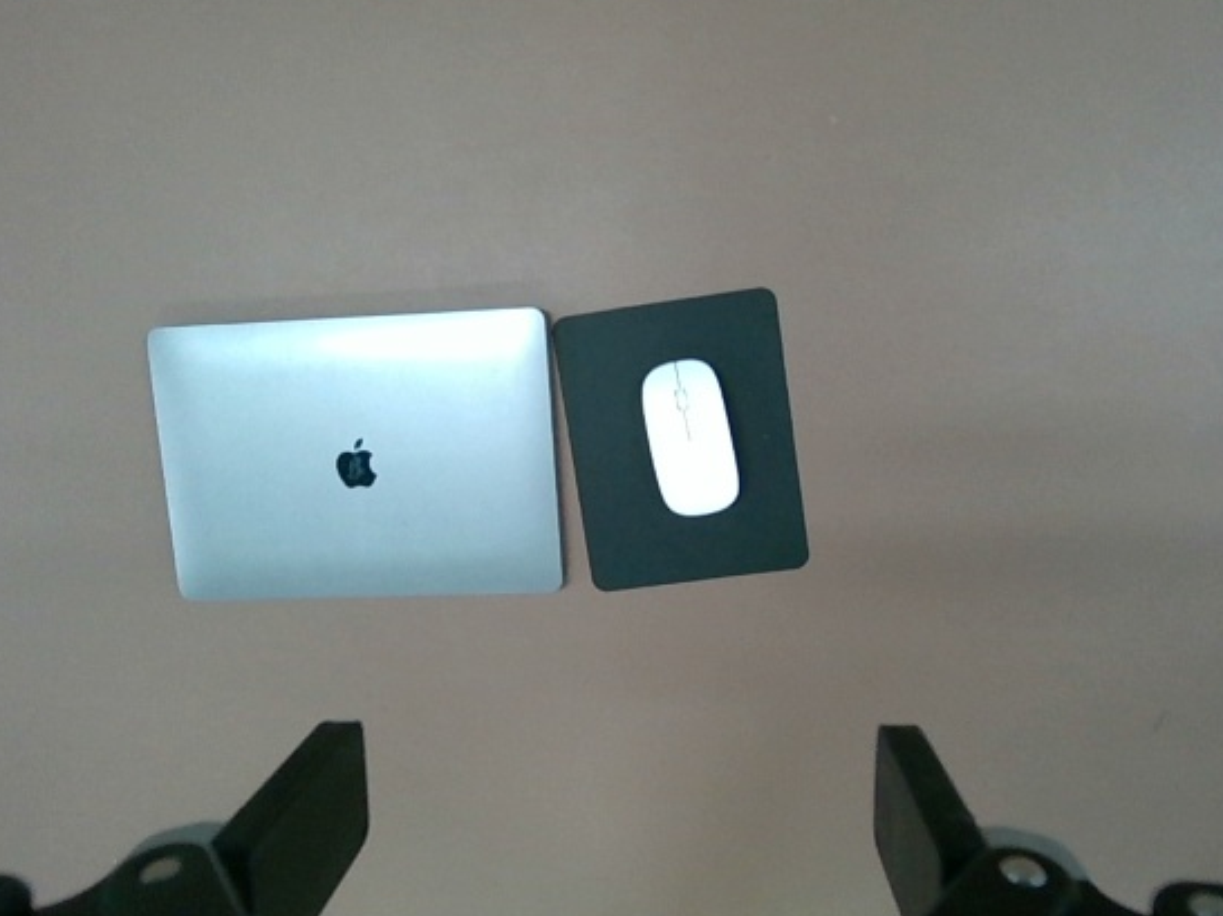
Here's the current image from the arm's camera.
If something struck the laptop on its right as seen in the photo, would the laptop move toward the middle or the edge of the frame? The edge
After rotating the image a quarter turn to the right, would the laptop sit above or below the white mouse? Above
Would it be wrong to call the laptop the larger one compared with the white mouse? No
